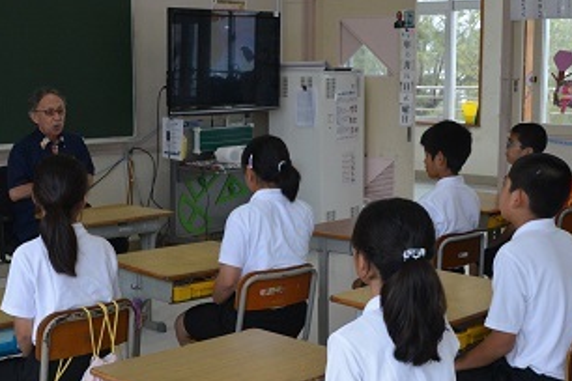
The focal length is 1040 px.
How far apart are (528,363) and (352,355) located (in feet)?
3.33

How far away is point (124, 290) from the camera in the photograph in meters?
3.91

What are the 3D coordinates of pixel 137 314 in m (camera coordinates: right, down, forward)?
(-0.50, 0.42, 3.50)

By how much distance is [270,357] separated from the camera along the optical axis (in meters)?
2.64

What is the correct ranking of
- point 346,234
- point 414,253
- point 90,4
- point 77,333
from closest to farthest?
point 414,253, point 77,333, point 346,234, point 90,4

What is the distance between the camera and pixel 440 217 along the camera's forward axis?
15.0ft

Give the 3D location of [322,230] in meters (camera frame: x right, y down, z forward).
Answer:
(0.16, 0.17, 4.54)

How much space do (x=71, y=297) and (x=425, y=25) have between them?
33.9ft

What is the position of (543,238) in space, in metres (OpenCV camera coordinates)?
(0.71, 0.13, 2.94)

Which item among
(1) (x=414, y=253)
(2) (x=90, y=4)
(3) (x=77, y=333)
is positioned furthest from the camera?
(2) (x=90, y=4)

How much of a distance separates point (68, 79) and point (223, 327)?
142 inches

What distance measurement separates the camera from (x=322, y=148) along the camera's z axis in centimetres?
812

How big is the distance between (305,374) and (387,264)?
16.9 inches

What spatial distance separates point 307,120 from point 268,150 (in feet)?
14.7

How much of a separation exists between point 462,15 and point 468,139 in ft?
26.7

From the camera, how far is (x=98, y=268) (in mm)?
3023

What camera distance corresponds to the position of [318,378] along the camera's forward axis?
2489mm

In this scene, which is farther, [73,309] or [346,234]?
[346,234]

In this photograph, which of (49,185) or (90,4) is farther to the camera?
(90,4)

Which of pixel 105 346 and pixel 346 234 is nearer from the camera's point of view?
pixel 105 346

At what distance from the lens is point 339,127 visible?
823 centimetres

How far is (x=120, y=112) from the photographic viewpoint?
738 cm

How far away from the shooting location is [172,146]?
7.49m
